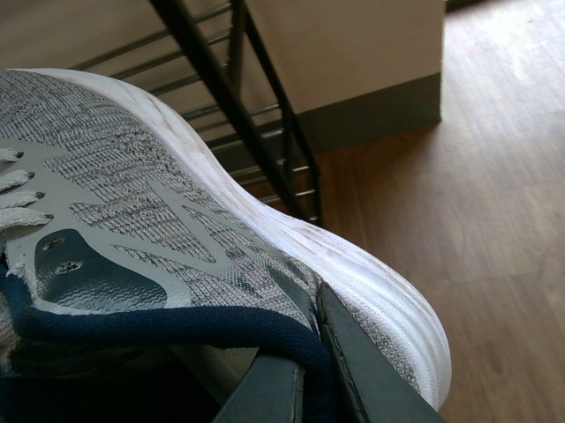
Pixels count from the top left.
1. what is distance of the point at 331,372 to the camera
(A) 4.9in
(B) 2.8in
(B)
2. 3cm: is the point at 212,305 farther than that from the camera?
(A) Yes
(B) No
(A)
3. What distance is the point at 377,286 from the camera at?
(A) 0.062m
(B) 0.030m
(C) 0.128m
(C)
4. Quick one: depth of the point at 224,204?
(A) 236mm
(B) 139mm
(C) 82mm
(B)
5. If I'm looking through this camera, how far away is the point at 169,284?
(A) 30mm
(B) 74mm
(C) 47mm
(B)
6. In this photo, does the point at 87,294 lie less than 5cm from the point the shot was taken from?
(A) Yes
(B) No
(B)
